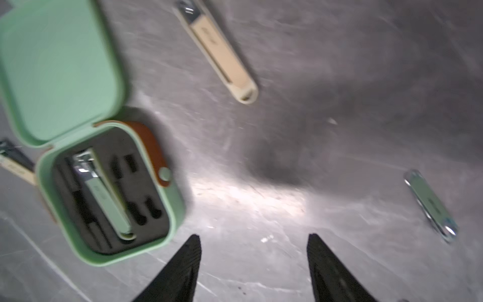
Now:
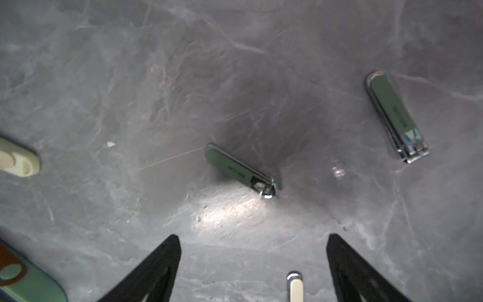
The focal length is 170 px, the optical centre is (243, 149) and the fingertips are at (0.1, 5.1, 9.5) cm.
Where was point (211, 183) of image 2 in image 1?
[394, 201]
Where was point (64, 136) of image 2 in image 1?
[295, 90]
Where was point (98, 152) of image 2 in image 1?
[317, 121]
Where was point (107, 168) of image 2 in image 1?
[312, 137]
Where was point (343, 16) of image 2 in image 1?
out of view
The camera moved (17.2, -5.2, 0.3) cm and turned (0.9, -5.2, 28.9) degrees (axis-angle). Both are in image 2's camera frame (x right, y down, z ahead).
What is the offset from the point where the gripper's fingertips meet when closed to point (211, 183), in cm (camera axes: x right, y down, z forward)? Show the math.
Same point in image 1: (394, 201)
Lens distortion: small
With the camera's turn undone = (394, 201) rotated by (-0.9, 5.2, -28.9) degrees = (432, 117)
Parallax in x = 432 − 211 = 221 px
Pixels from centre = 432 − 243 = 189 px
Depth = (focal length × move right − pixels from centre × move ahead) ÷ parallax = (170 × 17.2 − 189 × 0.3) ÷ 221 = (2924 − 56.7) ÷ 221 = 2867.3 ÷ 221 = 13.0 cm
Right of the camera ≈ -2.4 cm
Down from the camera ≈ 2.4 cm
Offset = (right, down, depth) − fingertips = (-2.4, 2.4, 13.0) − (0.1, 5.1, 9.5) = (-2.5, -2.7, 3.5) cm
Between the fingers? no
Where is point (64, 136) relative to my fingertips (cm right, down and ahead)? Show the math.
Same point in image 1: (295, 90)
Lens distortion: small
With the camera's turn undone = (295, 90) rotated by (-0.9, 5.2, -28.9) degrees = (276, 70)
Parallax in x = 276 − 64 = 212 px
Pixels from centre = 276 − 243 = 33 px
Depth = (focal length × move right − pixels from centre × move ahead) ÷ parallax = (170 × 17.2 − 33 × 0.3) ÷ 212 = (2924 − 9.9) ÷ 212 = 2914.1 ÷ 212 = 13.7 cm
Right of the camera ≈ -14.5 cm
Down from the camera ≈ -0.9 cm
Offset = (right, down, depth) − fingertips = (-14.5, -0.9, 13.7) − (0.1, 5.1, 9.5) = (-14.6, -6.0, 4.2) cm
Between the fingers? no
